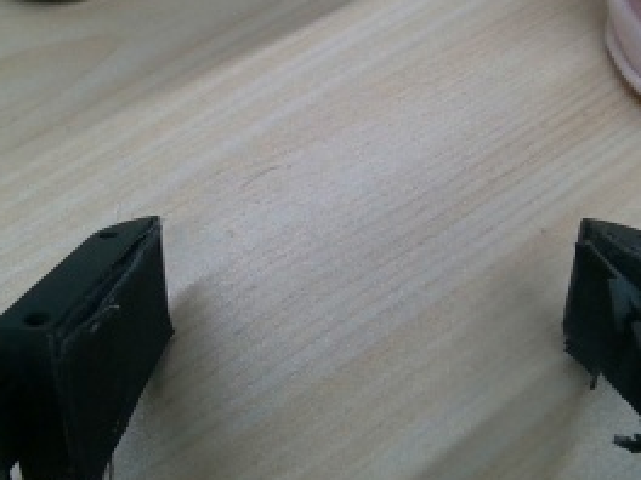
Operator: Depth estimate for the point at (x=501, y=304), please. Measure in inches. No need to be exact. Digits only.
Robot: 4
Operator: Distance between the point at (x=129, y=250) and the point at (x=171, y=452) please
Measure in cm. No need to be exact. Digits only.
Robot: 4
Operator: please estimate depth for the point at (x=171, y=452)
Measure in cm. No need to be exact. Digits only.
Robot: 9
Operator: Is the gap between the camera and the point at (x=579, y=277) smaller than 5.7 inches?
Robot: yes
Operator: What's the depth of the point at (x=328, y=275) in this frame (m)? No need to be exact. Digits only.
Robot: 0.11
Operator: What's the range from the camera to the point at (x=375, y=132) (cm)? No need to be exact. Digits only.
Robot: 12
